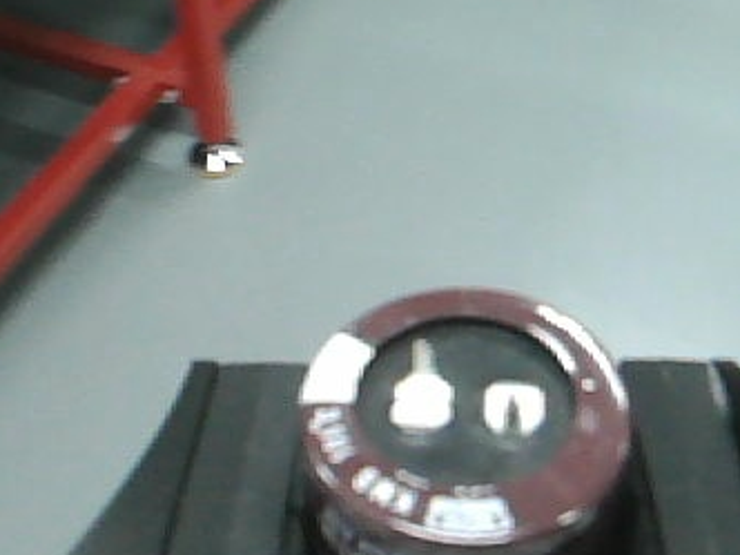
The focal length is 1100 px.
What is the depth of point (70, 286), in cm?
149.2
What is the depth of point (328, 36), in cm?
189.3
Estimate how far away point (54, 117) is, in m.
1.75
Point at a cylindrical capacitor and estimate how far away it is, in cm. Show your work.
Location: (464, 413)
Edge pixels: (310, 501), (614, 501)
Size in the image = 614 − 310 = 304 px
Real size ≈ 2.9 cm
Depth = focal length × real size ÷ size in the image = 1100 × 2.9 ÷ 304 = 10.5 cm
